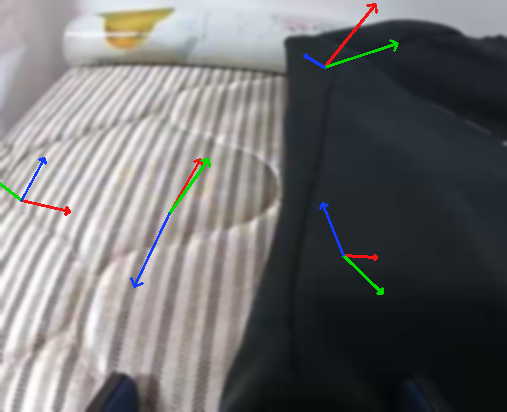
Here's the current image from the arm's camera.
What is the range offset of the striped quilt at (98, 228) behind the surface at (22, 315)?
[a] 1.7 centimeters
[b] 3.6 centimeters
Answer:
[b] 3.6 centimeters
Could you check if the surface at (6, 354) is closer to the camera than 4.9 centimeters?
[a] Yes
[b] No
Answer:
[b] No
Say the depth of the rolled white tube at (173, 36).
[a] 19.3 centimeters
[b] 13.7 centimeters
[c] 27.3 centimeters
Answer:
[c] 27.3 centimeters
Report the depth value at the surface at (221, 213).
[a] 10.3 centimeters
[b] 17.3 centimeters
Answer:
[b] 17.3 centimeters
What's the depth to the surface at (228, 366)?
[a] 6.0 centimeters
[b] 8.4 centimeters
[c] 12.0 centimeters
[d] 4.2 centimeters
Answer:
[c] 12.0 centimeters
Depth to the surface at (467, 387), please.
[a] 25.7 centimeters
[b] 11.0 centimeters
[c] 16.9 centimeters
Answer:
[b] 11.0 centimeters
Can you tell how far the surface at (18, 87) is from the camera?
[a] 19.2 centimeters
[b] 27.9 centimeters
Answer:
[b] 27.9 centimeters
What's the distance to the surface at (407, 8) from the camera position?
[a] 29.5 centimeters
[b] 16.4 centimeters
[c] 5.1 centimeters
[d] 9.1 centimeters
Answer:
[a] 29.5 centimeters
